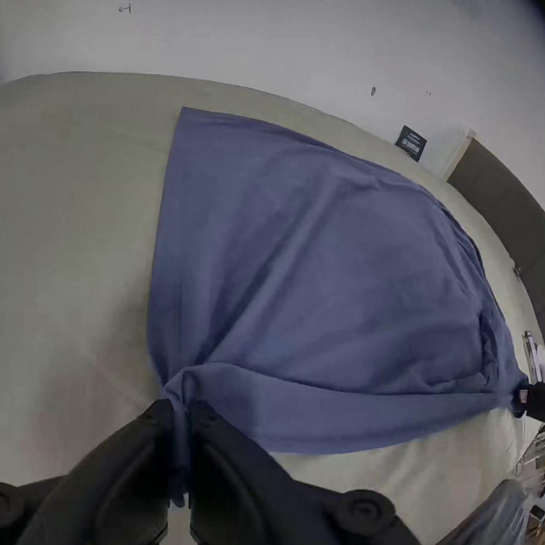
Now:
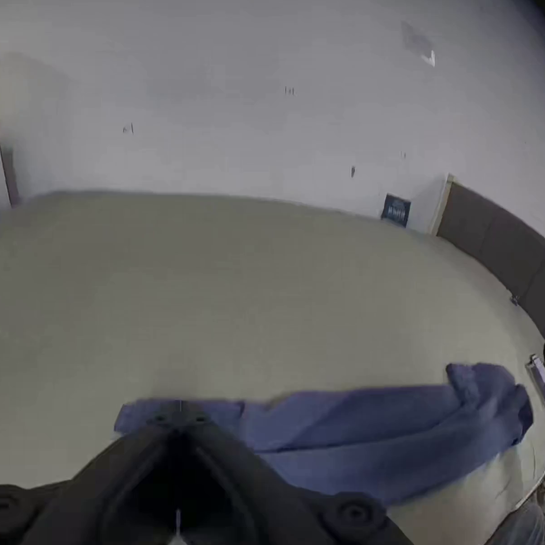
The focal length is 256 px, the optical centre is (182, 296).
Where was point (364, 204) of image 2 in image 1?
[379, 127]
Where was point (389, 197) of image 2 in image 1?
[406, 129]
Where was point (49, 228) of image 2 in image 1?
[23, 102]
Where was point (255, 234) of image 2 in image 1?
[265, 117]
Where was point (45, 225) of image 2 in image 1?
[19, 101]
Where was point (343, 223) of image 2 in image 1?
[357, 136]
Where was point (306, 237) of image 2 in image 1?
[320, 133]
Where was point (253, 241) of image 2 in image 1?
[263, 122]
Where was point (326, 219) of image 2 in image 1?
[339, 127]
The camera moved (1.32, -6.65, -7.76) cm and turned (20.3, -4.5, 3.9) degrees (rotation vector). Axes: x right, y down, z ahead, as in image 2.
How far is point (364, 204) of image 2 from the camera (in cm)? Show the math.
Match in image 1: (379, 127)
Lens distortion: too large to triangulate
Depth by eye ~ 95.6 cm
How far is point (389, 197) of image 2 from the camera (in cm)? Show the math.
Match in image 1: (406, 129)
Lens distortion: too large to triangulate
Depth by eye ~ 90.4 cm
